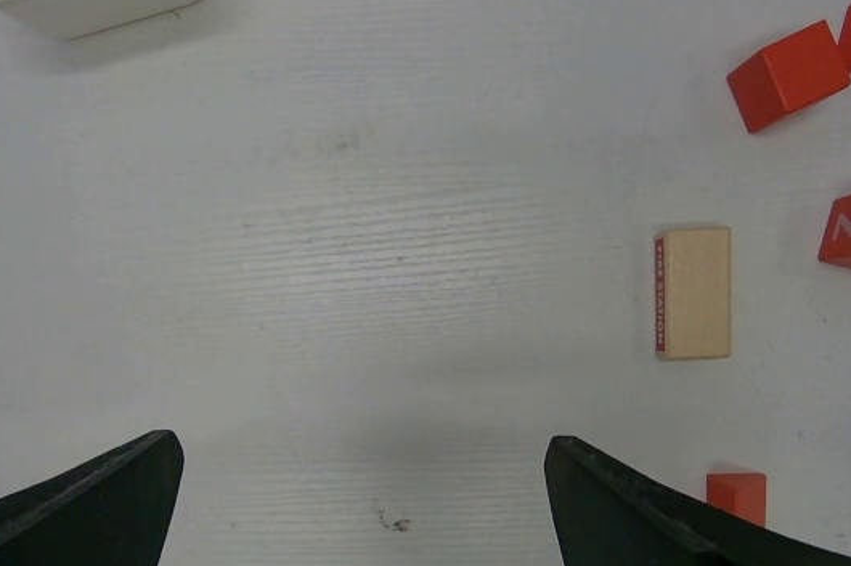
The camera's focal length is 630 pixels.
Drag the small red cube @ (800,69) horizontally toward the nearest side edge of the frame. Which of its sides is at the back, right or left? Left
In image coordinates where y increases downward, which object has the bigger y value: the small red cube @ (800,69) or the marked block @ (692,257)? The marked block
